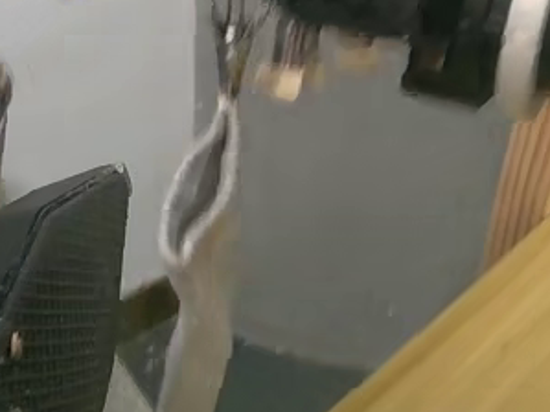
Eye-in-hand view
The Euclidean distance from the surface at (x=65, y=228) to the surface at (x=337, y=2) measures 17.8 centimetres.
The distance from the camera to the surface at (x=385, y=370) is 44.0 centimetres.
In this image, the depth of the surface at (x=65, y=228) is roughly 8.6 centimetres.
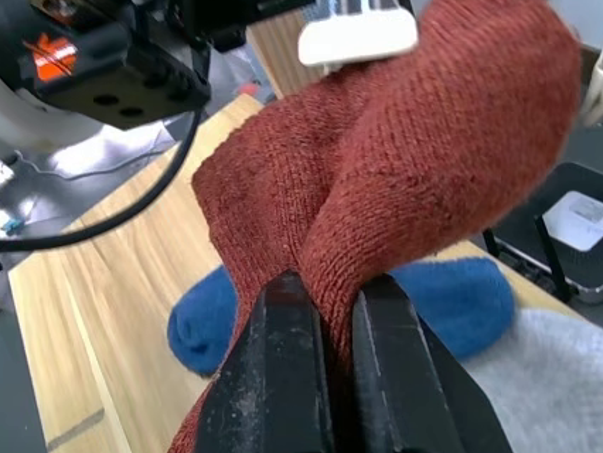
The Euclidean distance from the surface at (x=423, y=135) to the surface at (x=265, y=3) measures 7.0 centimetres.
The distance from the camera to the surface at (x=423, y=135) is 8.4 centimetres.
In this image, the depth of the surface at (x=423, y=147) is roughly 8.4 centimetres.
